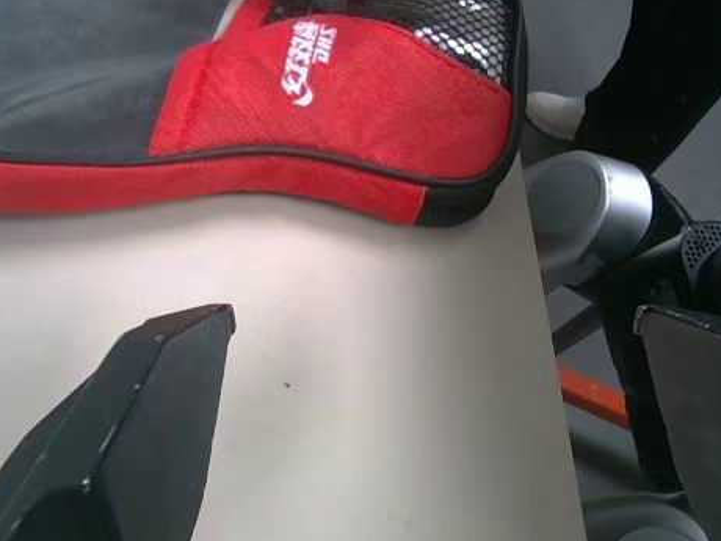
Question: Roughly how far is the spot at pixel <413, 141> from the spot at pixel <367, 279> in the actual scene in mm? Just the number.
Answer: 50

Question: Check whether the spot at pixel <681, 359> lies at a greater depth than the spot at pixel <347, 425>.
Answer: no

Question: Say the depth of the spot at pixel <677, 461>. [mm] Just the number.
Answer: 92

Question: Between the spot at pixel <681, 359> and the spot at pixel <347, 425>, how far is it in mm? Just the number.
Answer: 109

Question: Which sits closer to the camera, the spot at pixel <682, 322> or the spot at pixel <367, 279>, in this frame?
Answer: spot at pixel <682, 322>

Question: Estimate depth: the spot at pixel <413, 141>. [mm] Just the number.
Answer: 208

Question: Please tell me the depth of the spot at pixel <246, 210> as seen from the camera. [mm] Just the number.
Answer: 213

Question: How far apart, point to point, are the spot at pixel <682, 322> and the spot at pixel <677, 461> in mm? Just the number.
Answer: 22

